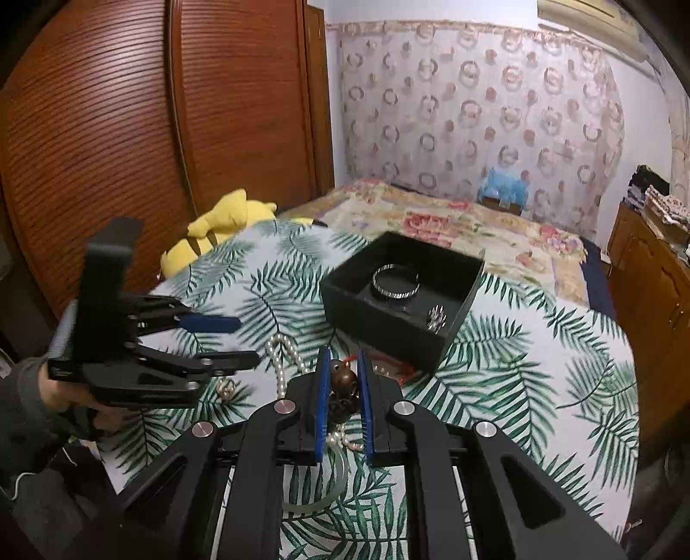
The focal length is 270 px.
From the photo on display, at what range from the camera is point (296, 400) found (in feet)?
0.28

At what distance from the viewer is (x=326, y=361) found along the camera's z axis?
4.35 inches

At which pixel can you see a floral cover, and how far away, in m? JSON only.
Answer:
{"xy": [453, 224], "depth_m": 1.113}

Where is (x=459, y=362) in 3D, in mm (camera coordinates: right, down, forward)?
(111, 69, 232)

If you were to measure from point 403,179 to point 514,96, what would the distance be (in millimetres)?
1204

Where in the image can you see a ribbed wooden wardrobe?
[130, 129]

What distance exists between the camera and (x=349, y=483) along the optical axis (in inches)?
6.19

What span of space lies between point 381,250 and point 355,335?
11.7cm

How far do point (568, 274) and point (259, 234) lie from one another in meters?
1.10

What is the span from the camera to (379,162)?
2.10 m

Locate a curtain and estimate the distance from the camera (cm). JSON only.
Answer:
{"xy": [475, 112], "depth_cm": 143.5}

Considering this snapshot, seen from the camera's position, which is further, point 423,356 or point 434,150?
point 434,150

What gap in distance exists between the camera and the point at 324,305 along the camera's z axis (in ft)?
0.89

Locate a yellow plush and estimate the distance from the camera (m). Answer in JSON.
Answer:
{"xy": [216, 224], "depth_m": 0.694}

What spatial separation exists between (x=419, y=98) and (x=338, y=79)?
0.76 meters

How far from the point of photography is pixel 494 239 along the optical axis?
3.284 ft

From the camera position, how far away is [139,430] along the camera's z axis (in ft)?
0.59

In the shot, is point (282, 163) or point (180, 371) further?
point (282, 163)

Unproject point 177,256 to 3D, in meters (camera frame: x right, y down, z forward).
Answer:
(-0.456, -0.093, 0.621)

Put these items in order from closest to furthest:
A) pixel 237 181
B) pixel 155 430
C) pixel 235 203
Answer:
pixel 155 430, pixel 235 203, pixel 237 181

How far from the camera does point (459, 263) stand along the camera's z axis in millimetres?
279
